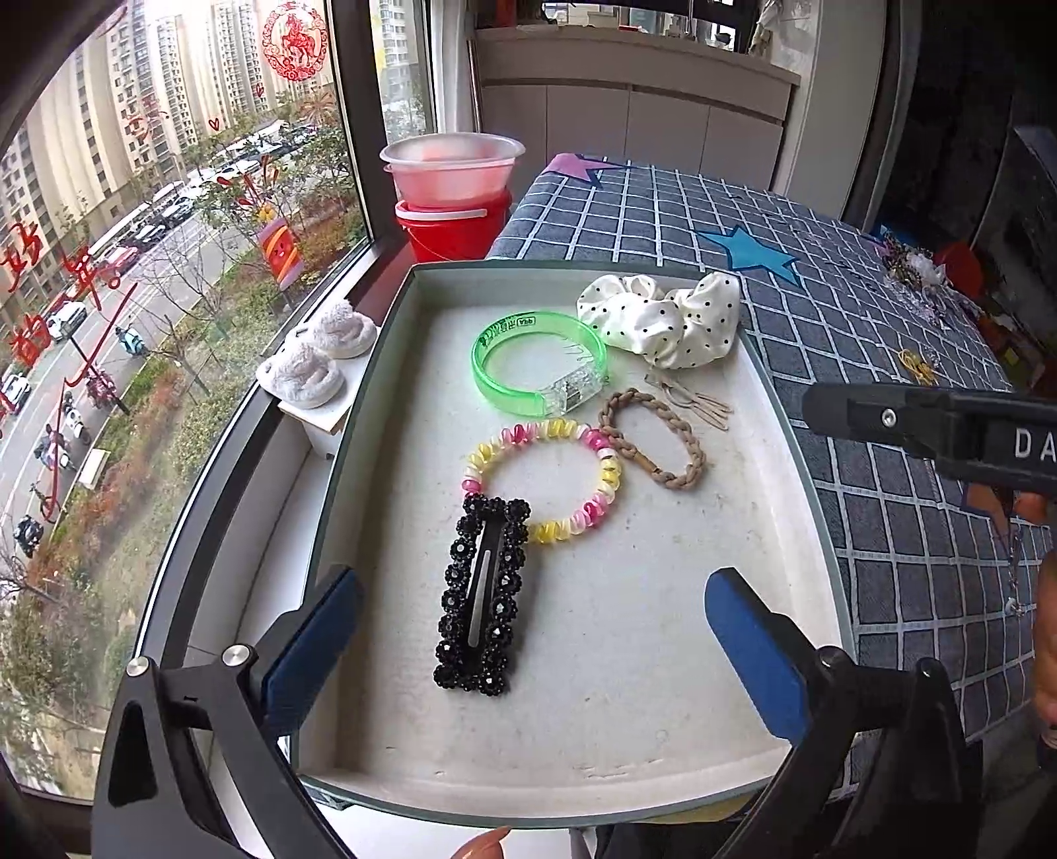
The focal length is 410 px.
(1) What gripper opening do I need for the black beaded hair clip near [482, 577]?
Solution: 2.6 cm
(2) Estimate the camera's range to the shallow white-lined tray near [625, 714].
Solution: 13.2 cm
(3) What is the direct line distance between the pink bowl near [438, 171] and the black beaded hair clip near [482, 577]?
Solution: 99.9 cm
